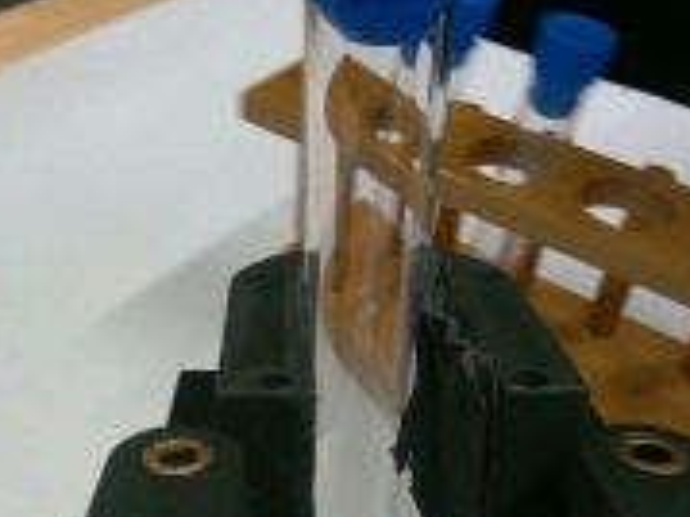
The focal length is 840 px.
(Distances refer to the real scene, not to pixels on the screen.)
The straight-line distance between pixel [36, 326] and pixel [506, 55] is 300 mm.
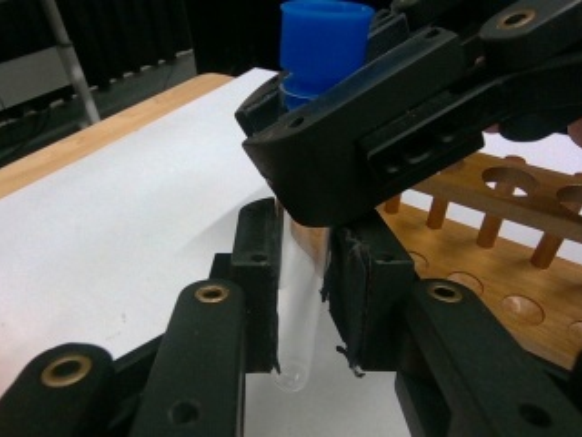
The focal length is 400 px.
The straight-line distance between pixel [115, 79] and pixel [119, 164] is 2063 mm.
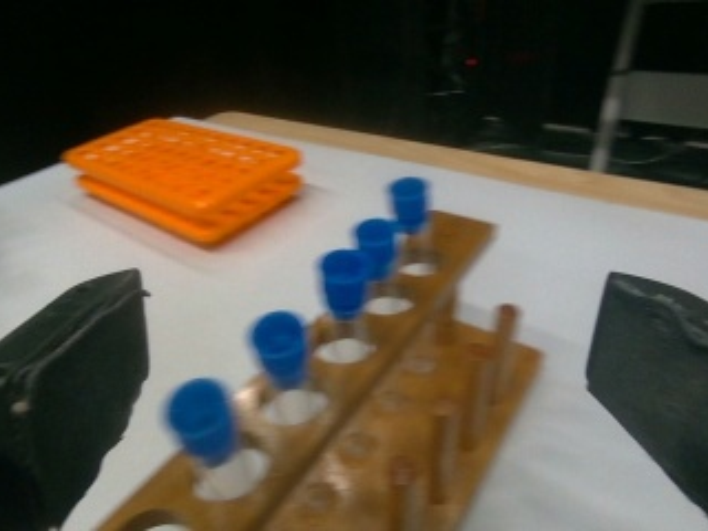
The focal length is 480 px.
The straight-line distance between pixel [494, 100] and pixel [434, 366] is 1990 mm.
